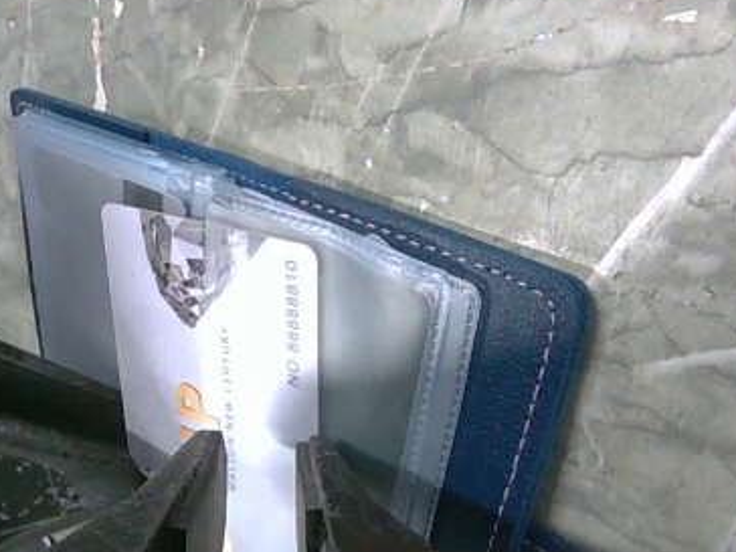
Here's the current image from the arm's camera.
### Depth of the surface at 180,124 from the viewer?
16.6 cm

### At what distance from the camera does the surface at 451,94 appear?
11.9 cm

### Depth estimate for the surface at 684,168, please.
9.9 cm

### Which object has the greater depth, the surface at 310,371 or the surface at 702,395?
the surface at 310,371

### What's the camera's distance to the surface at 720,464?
10.3 cm

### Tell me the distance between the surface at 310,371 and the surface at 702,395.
6.7 cm

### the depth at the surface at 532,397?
11.6 cm

